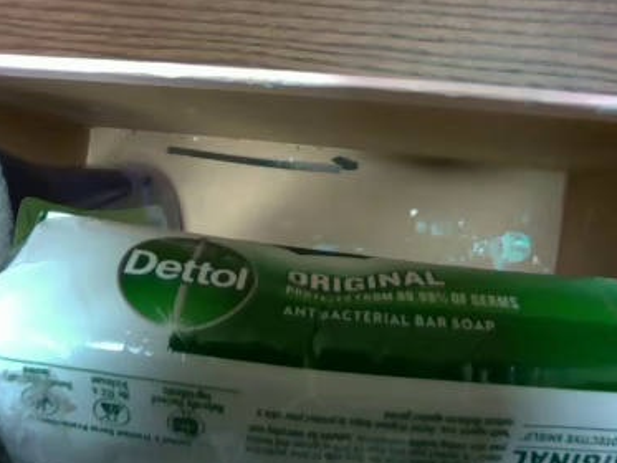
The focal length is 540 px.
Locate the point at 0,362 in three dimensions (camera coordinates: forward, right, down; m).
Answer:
(0.063, -0.036, 0.015)

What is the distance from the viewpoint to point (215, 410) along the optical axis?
0.06 m

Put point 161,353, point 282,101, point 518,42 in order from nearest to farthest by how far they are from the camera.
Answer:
point 161,353 < point 282,101 < point 518,42

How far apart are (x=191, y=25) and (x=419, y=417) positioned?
0.618ft

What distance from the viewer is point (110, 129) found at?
21.7 centimetres

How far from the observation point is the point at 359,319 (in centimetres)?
6.5

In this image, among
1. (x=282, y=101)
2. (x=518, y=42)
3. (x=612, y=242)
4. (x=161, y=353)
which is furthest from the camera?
(x=518, y=42)

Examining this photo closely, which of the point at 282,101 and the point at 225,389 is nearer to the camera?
the point at 225,389

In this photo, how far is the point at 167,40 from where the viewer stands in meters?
0.21

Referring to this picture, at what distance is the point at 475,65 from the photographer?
0.19m

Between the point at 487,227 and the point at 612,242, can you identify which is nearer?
the point at 612,242

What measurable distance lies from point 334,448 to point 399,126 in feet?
0.29

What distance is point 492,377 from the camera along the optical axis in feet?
0.20

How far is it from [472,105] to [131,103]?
0.09 metres

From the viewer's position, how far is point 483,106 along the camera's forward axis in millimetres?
97

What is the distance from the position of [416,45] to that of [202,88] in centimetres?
11.2

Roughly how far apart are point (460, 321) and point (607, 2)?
0.552 ft

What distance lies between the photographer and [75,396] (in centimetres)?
6.3

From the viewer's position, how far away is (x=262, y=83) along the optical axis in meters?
0.10

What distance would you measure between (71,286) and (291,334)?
0.091ft

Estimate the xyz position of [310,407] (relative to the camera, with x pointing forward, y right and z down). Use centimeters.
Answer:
(6.3, 0.0, 2.0)

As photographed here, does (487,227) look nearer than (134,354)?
No

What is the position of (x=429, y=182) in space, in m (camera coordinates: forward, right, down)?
(0.193, 0.044, -0.018)
